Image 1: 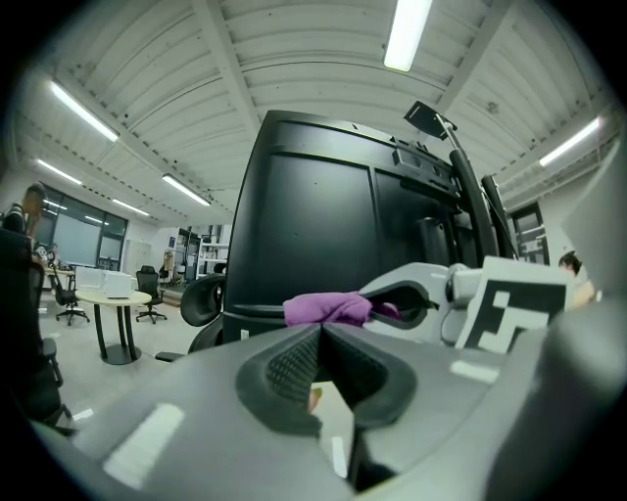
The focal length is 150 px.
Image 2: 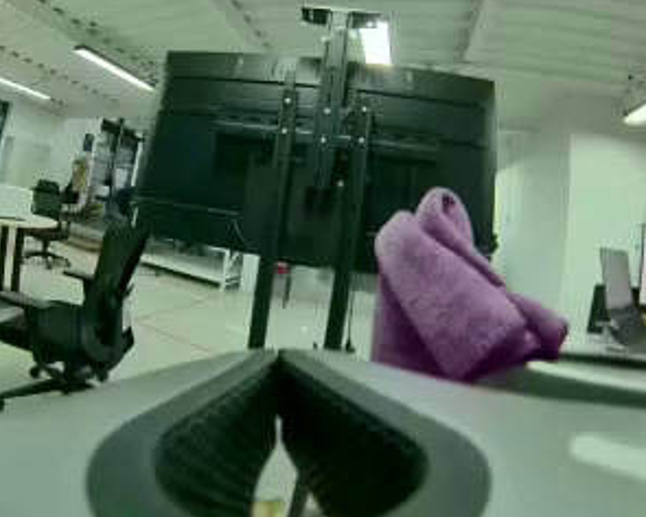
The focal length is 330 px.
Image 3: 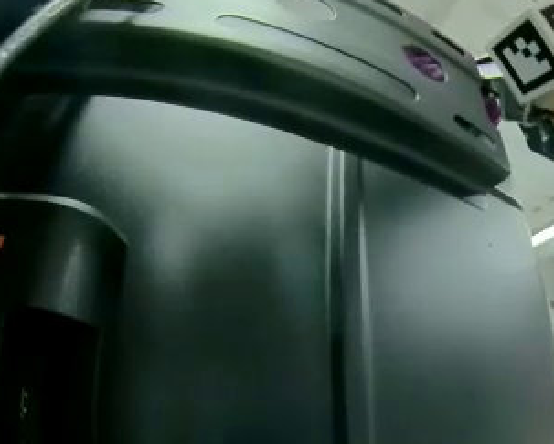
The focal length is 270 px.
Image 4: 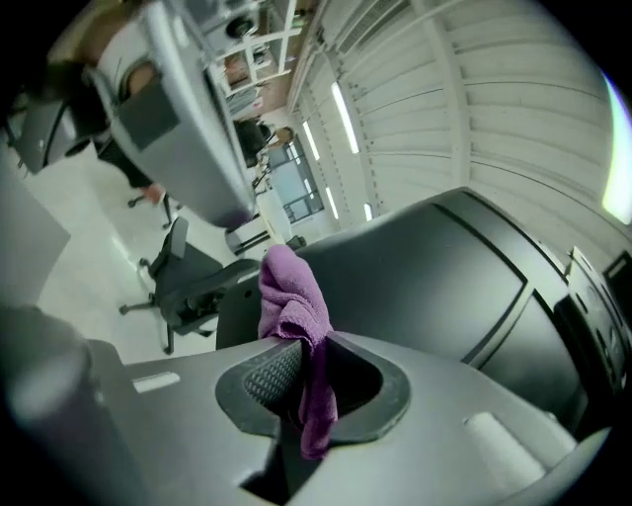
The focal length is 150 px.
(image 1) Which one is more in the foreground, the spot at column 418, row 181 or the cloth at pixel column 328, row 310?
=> cloth at pixel column 328, row 310
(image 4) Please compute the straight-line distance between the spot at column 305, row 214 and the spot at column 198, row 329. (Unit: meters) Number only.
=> 5.635
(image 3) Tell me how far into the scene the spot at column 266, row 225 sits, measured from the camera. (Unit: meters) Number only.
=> 0.162
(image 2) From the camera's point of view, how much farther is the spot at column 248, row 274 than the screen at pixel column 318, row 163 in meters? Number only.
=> 3.440
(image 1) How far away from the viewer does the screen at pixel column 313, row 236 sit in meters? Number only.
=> 0.269
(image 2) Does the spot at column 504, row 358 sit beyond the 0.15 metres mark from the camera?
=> no
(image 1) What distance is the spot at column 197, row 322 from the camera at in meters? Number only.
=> 0.337
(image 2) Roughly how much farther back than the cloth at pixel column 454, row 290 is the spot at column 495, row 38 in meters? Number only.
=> 2.225
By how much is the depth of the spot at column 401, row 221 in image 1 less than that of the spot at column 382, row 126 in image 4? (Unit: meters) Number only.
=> 1.443
